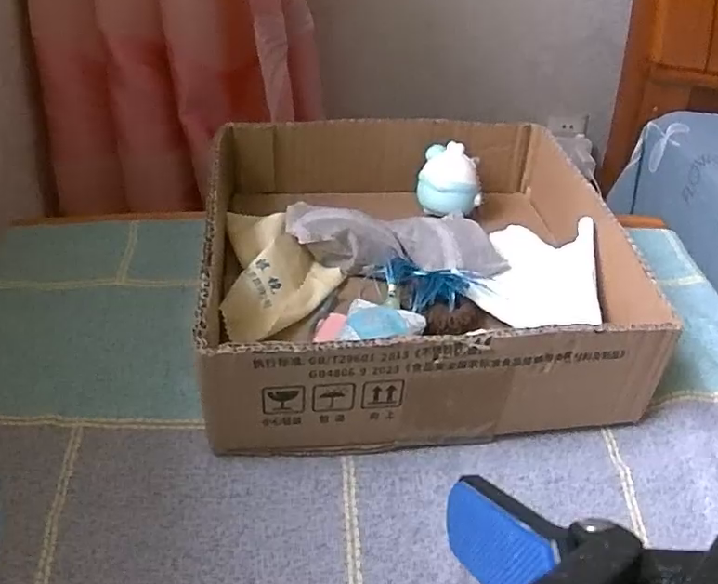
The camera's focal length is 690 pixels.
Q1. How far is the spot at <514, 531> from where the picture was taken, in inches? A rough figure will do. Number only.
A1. 4

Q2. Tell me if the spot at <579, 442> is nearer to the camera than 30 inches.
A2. yes

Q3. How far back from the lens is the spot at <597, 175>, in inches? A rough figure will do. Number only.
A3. 50

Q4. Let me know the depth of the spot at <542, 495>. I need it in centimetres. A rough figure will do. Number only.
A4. 34

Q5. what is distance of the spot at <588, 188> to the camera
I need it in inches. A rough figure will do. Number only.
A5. 18

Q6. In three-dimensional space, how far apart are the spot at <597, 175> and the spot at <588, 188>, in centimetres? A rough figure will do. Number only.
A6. 90

